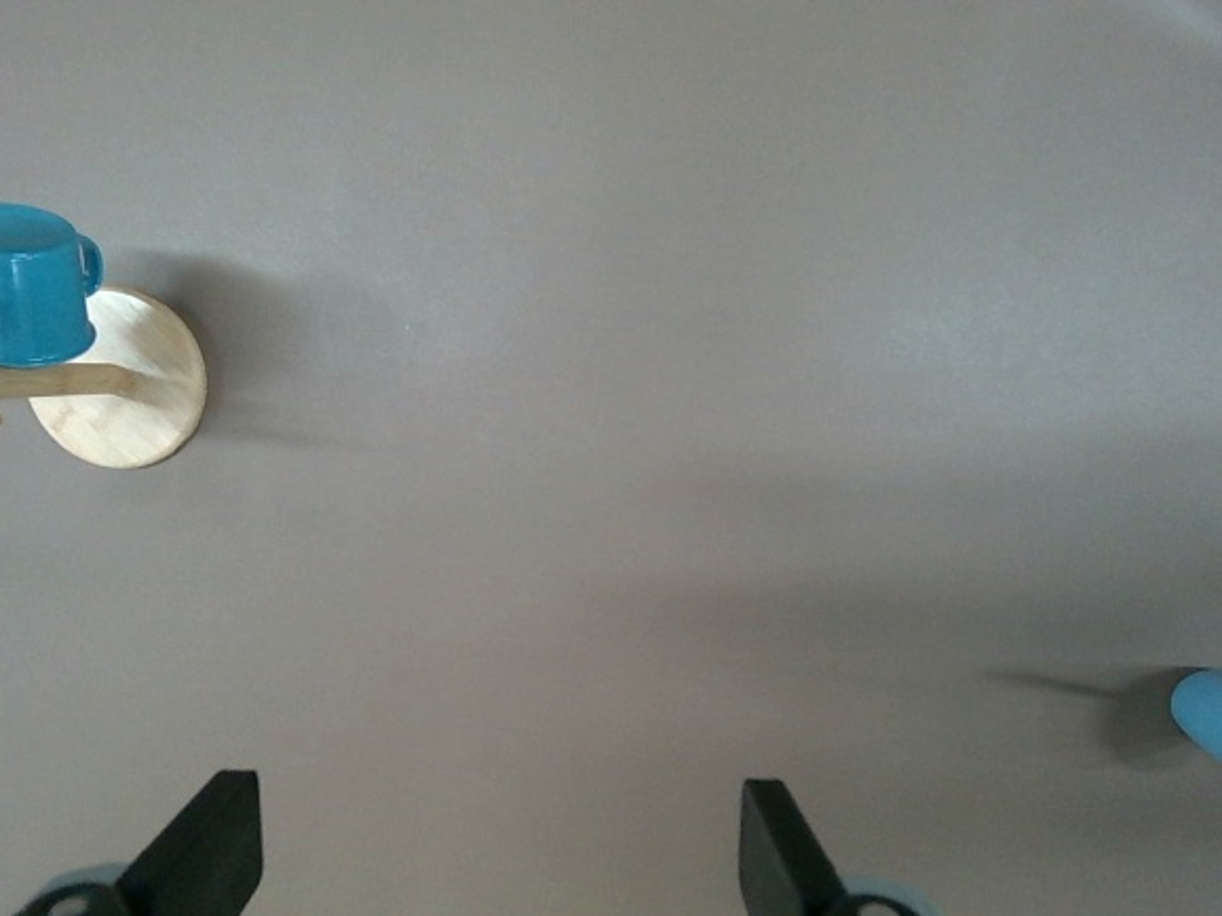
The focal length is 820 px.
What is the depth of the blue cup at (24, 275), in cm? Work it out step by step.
Actual size ~ 9.0 cm
Edges: (24, 205), (24, 366)
Apparent size = 366 - 205 = 161 px
Depth = focal length * actual size / apparent size = 820 * 9.0 / 161 = 45.8 cm
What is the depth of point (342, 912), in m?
0.679
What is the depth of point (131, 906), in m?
0.117
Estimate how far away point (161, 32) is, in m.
0.561
